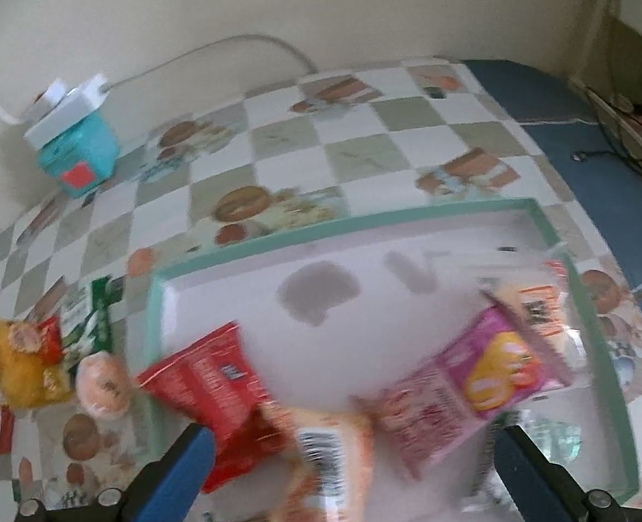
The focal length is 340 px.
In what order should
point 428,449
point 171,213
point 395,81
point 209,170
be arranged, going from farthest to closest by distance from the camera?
point 395,81 → point 209,170 → point 171,213 → point 428,449

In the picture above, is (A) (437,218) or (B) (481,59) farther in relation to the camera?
(B) (481,59)

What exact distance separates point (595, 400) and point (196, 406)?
254 millimetres

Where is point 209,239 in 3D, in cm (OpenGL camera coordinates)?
(-9.2, 2.0, -27.0)

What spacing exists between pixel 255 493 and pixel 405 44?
0.519 m

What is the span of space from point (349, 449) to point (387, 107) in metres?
0.332

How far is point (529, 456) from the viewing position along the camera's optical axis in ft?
0.218

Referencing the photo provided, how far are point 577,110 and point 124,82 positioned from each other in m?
0.592

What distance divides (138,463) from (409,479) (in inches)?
7.34

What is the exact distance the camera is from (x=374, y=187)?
0.276 meters

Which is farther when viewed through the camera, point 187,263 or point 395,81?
point 395,81

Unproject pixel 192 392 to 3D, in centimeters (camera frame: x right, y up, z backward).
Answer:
(-7.1, -6.8, -16.4)

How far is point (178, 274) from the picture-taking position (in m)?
0.230

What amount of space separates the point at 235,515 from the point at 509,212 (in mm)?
289

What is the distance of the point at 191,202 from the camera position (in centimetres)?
29.9

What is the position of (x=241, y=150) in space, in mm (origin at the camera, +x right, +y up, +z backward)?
(-82, 115, -328)

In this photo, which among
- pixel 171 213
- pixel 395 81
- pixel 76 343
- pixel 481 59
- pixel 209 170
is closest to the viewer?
pixel 76 343

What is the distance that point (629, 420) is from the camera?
125 mm

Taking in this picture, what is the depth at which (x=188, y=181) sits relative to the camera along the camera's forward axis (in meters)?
0.316

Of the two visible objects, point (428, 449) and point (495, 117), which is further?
point (495, 117)

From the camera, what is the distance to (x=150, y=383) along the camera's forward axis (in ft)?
0.572

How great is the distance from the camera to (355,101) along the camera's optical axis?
351mm

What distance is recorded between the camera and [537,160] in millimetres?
282
